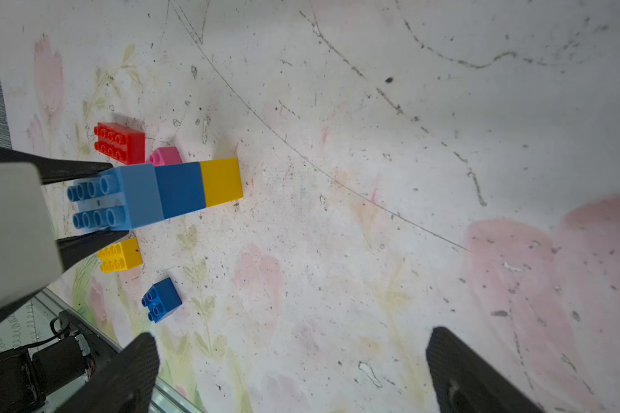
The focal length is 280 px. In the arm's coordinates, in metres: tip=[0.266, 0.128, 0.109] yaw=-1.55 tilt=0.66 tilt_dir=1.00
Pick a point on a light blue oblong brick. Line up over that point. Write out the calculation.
Light blue oblong brick: at (134, 194)
Where the gripper would land: (376, 256)
Offset right in the picture ≈ -0.104 m
Offset up in the picture ≈ 0.038 m
Picture right, in the arm's axes = (cos(yaw), sin(yaw)) = (cos(-1.55), sin(-1.55)) = (0.021, -1.000)
Picture up, in the arm's axes = (-sin(yaw), cos(yaw)) = (1.000, 0.021)
Move = offset right · picture right + offset up · picture up = -0.104 · (0.021, -1.000) + 0.038 · (1.000, 0.021) = (0.036, 0.105) m
Target = tip + move = (0.266, 0.128) + (0.036, 0.105) = (0.302, 0.233) m
Distance to move = √(0.036² + 0.105²) = 0.111 m
Already lined up (within 0.02 m)? 0.111 ≥ 0.02, so no
